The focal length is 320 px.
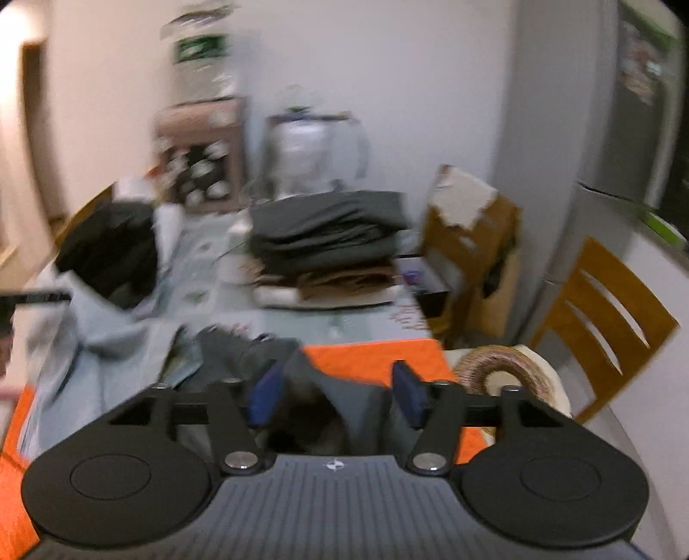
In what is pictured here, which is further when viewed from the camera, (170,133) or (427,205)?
(427,205)

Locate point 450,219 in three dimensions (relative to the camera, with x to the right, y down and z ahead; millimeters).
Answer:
(442, -288, 1189)

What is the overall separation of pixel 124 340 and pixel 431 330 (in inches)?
37.76

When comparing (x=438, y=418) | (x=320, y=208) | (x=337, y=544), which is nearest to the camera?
(x=337, y=544)

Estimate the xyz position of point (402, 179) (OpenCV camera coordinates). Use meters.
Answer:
(0.270, -0.472, 1.259)

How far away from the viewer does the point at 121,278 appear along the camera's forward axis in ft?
1.631

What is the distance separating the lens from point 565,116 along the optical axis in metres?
0.810

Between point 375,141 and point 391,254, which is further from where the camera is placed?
point 375,141

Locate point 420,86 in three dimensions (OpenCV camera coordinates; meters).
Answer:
(0.321, -0.803, 1.032)

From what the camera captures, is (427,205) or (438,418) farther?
(427,205)

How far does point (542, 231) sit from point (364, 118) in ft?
2.628

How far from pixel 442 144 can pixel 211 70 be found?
936mm

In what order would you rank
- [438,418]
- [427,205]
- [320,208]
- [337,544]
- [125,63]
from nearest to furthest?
[337,544] < [438,418] < [320,208] < [125,63] < [427,205]

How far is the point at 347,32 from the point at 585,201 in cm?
101.0

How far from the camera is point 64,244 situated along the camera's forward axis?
1.430 ft

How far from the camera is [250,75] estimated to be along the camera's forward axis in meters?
0.919

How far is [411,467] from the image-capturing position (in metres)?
0.055

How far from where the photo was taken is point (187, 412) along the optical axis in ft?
0.252

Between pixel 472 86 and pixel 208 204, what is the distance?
1.131 meters

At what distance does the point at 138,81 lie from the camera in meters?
0.819

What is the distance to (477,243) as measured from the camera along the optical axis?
3.452 feet

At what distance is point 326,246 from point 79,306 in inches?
16.66

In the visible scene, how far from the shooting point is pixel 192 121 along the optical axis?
777 millimetres
